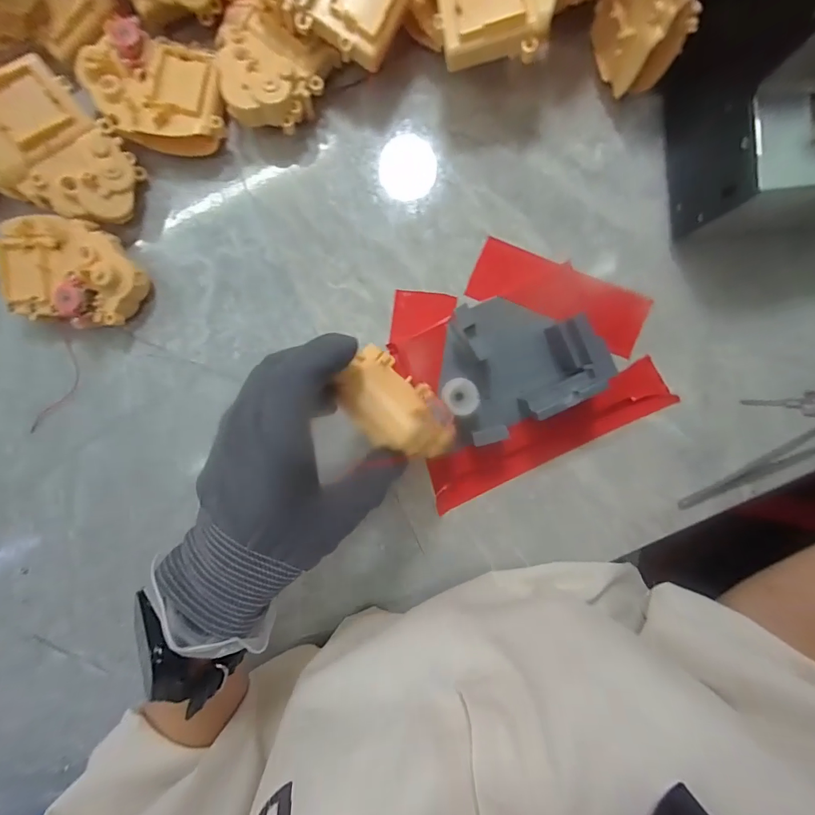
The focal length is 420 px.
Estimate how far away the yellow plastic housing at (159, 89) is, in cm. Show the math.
Opposite edges: (76, 78), (218, 78)
Physical span ~ 10.3 cm
Span in the image = 218 - 76 = 142 px
Depth = focal length * physical span / span in the image = 420 * 10.3 / 142 = 30.5 cm
